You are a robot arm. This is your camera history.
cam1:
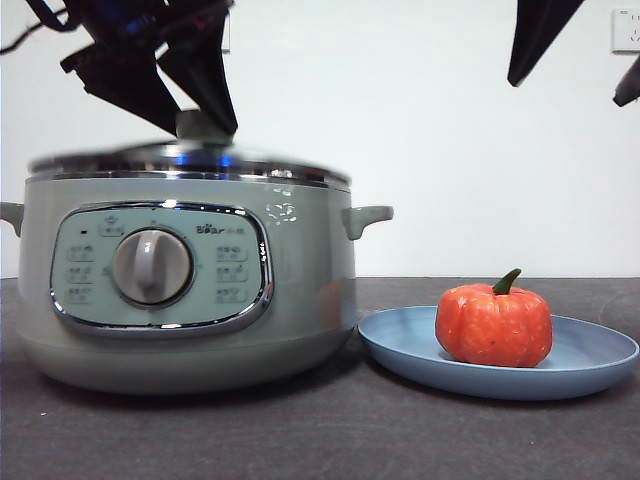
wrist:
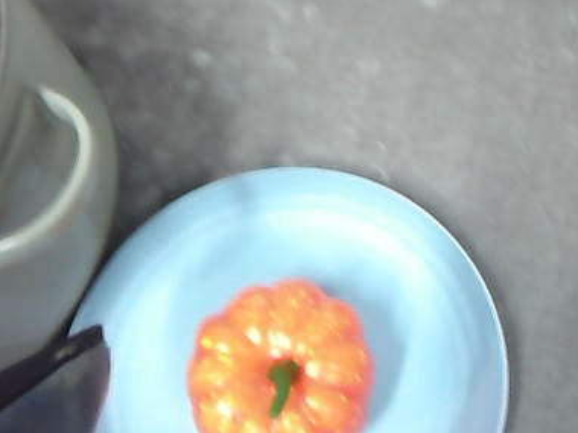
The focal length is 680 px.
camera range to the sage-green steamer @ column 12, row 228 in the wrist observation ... 0.265 m.
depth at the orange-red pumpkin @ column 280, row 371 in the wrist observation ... 0.275 m.
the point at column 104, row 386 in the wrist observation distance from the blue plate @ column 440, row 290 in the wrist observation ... 0.232 m.
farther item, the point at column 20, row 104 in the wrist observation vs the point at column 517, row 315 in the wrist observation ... The point at column 517, row 315 in the wrist observation.
